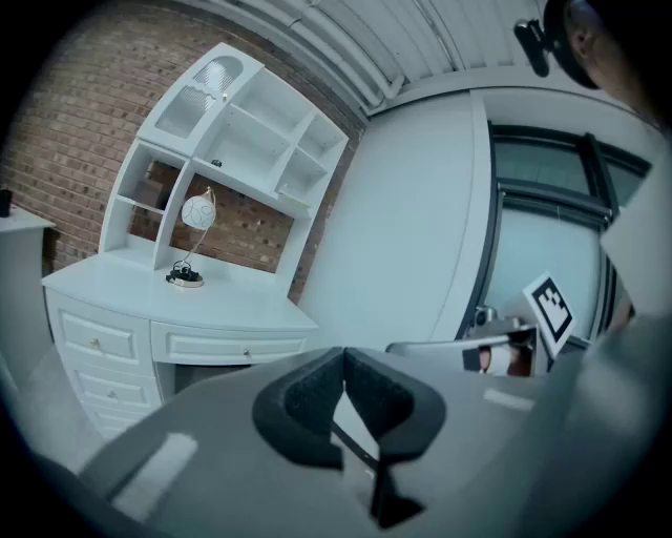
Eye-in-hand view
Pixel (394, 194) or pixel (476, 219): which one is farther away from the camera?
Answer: pixel (394, 194)
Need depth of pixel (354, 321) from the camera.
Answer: 94.2 centimetres
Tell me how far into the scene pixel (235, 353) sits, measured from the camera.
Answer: 45.9 centimetres
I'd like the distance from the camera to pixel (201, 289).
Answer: 54.7 centimetres
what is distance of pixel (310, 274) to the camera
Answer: 133.8 centimetres
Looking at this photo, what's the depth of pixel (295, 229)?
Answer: 105.0 centimetres
